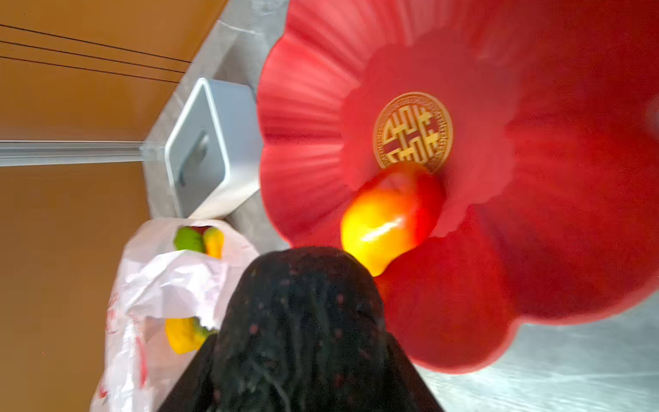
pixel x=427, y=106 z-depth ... 20.0 cm
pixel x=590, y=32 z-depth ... 12.5 cm
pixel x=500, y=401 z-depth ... 20.0 cm
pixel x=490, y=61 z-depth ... 17.0 cm
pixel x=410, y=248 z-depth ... 19.2 cm
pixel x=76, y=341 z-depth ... 64.3 cm
